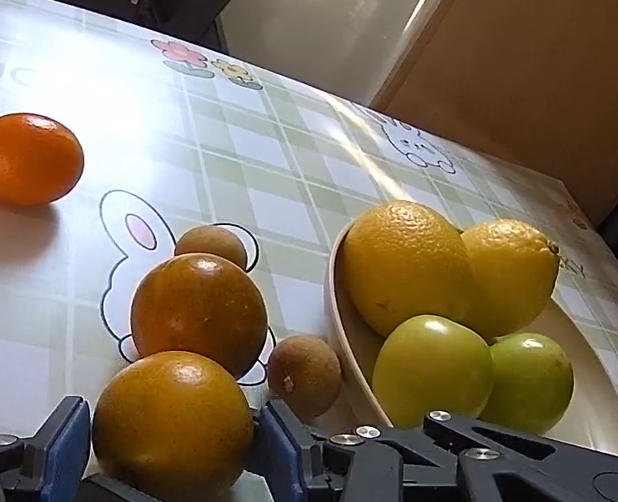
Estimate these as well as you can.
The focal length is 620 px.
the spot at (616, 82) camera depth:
619mm
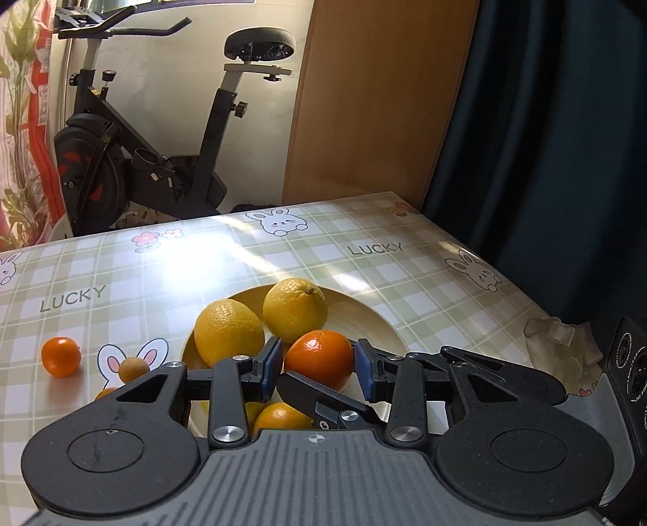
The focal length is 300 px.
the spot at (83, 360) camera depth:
202mm
